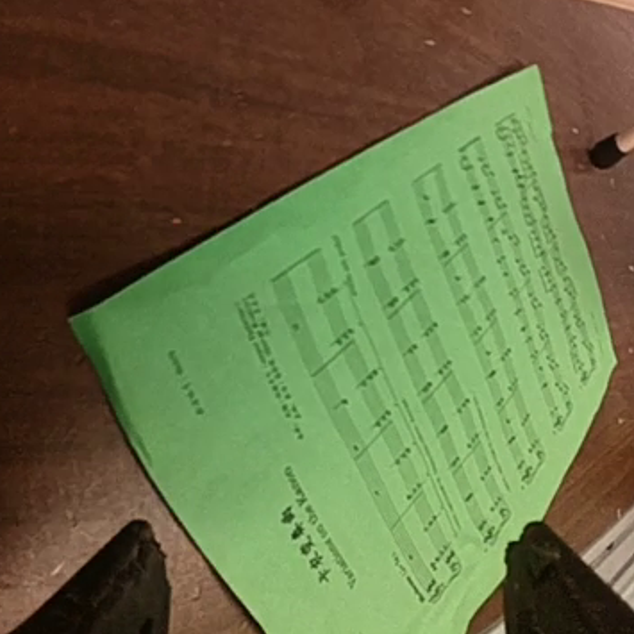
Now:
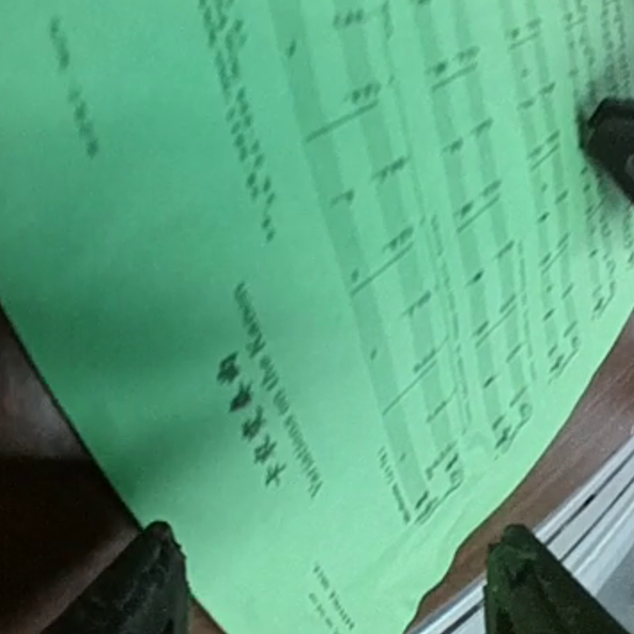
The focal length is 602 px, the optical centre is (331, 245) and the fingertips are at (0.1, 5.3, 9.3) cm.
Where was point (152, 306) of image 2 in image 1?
[242, 488]
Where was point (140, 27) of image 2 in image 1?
[212, 341]
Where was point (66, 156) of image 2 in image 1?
[187, 418]
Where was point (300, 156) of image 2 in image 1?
[311, 386]
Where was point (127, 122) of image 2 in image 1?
[215, 393]
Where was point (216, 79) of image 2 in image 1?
[257, 357]
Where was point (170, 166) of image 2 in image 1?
[238, 409]
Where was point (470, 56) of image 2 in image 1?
[413, 285]
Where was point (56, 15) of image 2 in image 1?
[171, 348]
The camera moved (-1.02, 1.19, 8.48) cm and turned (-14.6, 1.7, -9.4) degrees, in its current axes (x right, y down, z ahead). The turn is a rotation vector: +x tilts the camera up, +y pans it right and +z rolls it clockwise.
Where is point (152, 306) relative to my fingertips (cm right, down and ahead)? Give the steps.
Match in image 1: (242, 488)
Lens distortion: too large to triangulate
Depth by eye ≈ 9.8 cm
Right of the camera = (x − centre x) × depth ÷ focal length = (152 − 331) × 9.8 ÷ 602 = -2.9 cm
Down from the camera = (y − centre y) × depth ÷ focal length = (306 − 245) × 9.8 ÷ 602 = 1.0 cm
Offset = (right, down, depth) − fingertips = (-2.9, 1.0, 9.8) − (0.1, 5.3, 9.3) = (-3.0, -4.3, 0.5) cm
Would closing now pinch that exact spot? no
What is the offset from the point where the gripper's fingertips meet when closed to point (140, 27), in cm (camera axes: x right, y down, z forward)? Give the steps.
Match in image 1: (212, 341)
Lens distortion: too large to triangulate
Depth by eye ≈ 8.8 cm
Right of the camera ≈ -3.1 cm
Down from the camera ≈ -3.5 cm
Offset = (right, down, depth) − fingertips = (-3.1, -3.5, 8.8) − (0.1, 5.3, 9.3) = (-3.2, -8.8, -0.5) cm
Would closing now pinch that exact spot? no
